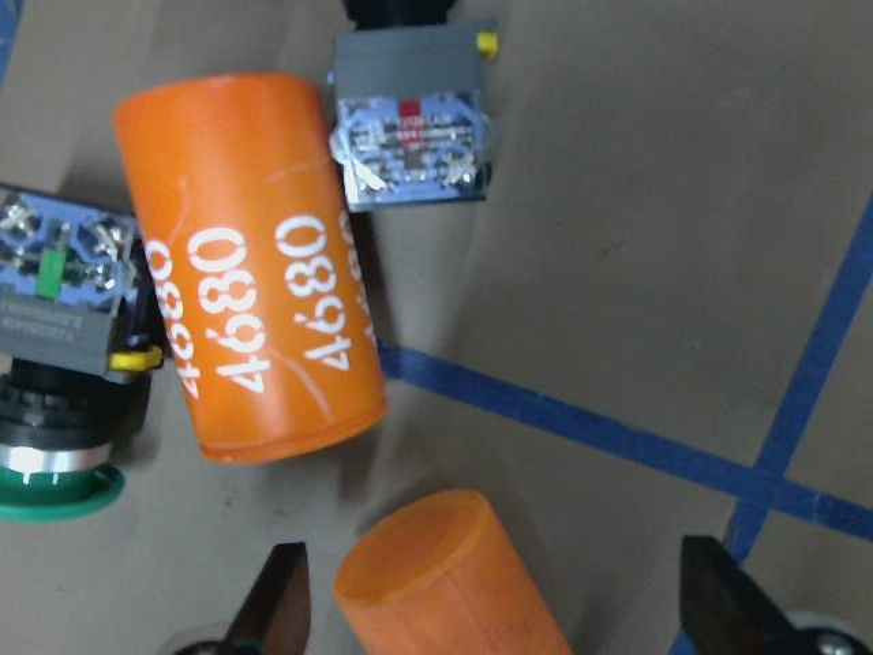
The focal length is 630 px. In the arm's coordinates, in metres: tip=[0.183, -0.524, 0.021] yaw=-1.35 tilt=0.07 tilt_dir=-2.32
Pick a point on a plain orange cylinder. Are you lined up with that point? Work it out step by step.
Plain orange cylinder: pixel (450, 573)
Where the gripper would land: (488, 556)
Offset right in the image ≈ -0.010 m
Offset up in the image ≈ 0.005 m (measured parallel to the ground, though from here the point appears below the landing spot)
Image right, in the arm's axes = (cos(yaw), sin(yaw)) = (cos(-1.35), sin(-1.35)) = (0.219, -0.976)
Image up, in the arm's axes = (-sin(yaw), cos(yaw)) = (0.976, 0.219)
Move = offset right · image right + offset up · image up = -0.010 · (0.219, -0.976) + 0.005 · (0.976, 0.219) = (0.003, 0.011) m
Target = tip + move = (0.183, -0.524) + (0.003, 0.011) = (0.186, -0.513) m
Length of the move = √(0.003² + 0.011²) = 0.011 m
Lined up (within 0.02 m)? 0.011 < 0.02, so yes
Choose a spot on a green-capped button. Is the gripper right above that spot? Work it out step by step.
Green-capped button: pixel (55, 450)
Where the gripper would land: (488, 556)
Offset right in the image ≈ -0.099 m
Offset up in the image ≈ 0.034 m
Image right, in the arm's axes = (cos(yaw), sin(yaw)) = (cos(-1.35), sin(-1.35)) = (0.219, -0.976)
Image up, in the arm's axes = (-sin(yaw), cos(yaw)) = (0.976, 0.219)
Move = offset right · image right + offset up · image up = -0.099 · (0.219, -0.976) + 0.034 · (0.976, 0.219) = (0.012, 0.104) m
Target = tip + move = (0.183, -0.524) + (0.012, 0.104) = (0.195, -0.420) m
Length of the move = √(0.012² + 0.104²) = 0.105 m
Lined up (within 0.02 m)? 0.105 ≥ 0.02, so no
